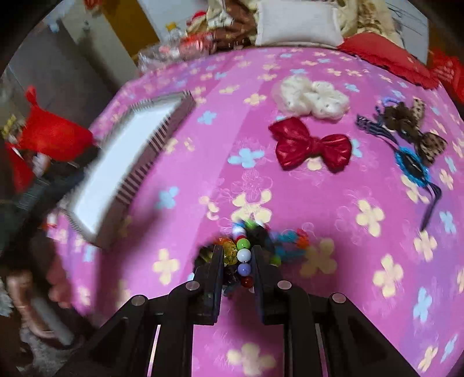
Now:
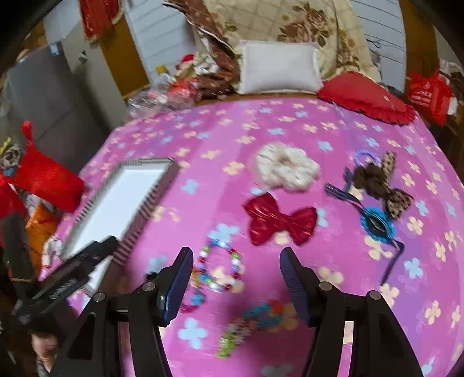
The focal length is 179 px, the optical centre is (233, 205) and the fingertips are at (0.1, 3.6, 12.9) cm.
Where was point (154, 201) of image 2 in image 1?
[166, 134]
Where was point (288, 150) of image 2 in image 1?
[315, 83]
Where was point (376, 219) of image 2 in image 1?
[412, 159]
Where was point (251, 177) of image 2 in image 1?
[275, 106]
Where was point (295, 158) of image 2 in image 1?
[323, 90]
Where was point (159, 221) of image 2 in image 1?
[172, 153]
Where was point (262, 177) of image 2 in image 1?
[287, 105]
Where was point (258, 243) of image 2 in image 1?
[287, 167]
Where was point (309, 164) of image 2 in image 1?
[339, 97]
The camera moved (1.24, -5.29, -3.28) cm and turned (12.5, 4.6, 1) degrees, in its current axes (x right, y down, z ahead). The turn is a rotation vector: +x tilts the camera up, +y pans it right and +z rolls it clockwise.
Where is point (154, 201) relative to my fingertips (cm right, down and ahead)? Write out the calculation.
In image 1: (166, 134)
Lens distortion: too large to triangulate
Depth ~ 32.0 cm
Right of the camera ~ -15.3 cm
Down from the camera ~ -0.8 cm
Offset = (right, down, depth) - fingertips = (-15.3, -0.8, 32.0) - (0.1, 3.6, 12.9) = (-15.4, -4.4, 19.1) cm
Between the fingers? no
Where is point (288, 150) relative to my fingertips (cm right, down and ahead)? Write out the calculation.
In image 1: (315, 83)
Lens distortion: too large to triangulate
Depth ~ 31.4 cm
Right of the camera ~ 10.4 cm
Down from the camera ~ -10.4 cm
Offset = (right, down, depth) - fingertips = (10.4, -10.4, 31.4) - (0.1, 3.6, 12.9) = (10.3, -14.0, 18.5) cm
Between the fingers? no
